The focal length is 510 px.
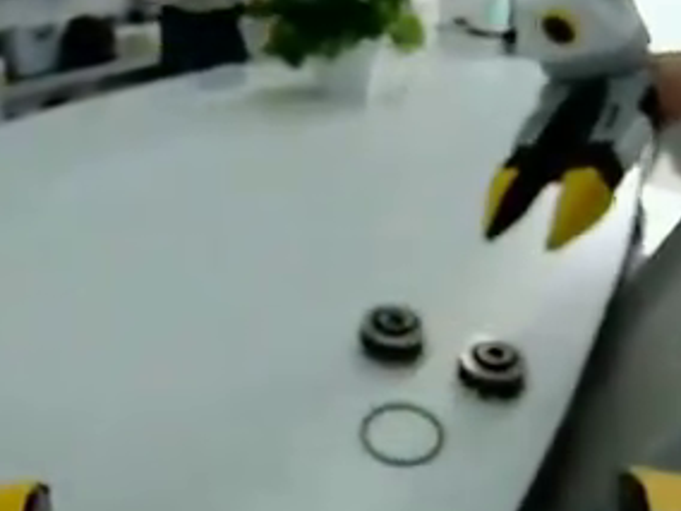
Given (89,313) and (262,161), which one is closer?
(89,313)

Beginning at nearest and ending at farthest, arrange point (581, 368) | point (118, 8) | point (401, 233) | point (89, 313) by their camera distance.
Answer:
point (581, 368) → point (89, 313) → point (401, 233) → point (118, 8)

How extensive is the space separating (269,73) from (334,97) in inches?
16.04

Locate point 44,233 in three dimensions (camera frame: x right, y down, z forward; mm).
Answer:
(-304, -22, 462)

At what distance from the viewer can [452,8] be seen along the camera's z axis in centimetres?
460.5

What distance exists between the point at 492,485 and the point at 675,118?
287 millimetres

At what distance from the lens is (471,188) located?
58.1 cm

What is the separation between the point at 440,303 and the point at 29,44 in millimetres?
2380

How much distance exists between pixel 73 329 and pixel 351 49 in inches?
30.75

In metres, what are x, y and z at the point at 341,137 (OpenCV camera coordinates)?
(0.002, -0.177, 0.758)

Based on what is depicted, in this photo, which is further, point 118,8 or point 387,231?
point 118,8

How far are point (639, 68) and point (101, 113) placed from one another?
3.243 feet

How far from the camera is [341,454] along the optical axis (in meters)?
0.249

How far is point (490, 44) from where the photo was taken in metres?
2.011

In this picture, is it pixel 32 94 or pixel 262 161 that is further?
pixel 32 94

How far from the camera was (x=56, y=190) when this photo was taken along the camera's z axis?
574mm

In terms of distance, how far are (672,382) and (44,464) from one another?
364 mm

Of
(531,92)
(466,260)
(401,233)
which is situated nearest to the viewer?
(466,260)

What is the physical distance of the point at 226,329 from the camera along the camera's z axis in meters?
0.339

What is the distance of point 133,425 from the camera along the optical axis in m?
0.257

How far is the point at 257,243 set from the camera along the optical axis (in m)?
0.449

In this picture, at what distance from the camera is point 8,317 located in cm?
33.6

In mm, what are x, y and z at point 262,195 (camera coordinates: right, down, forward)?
(-84, -65, 547)
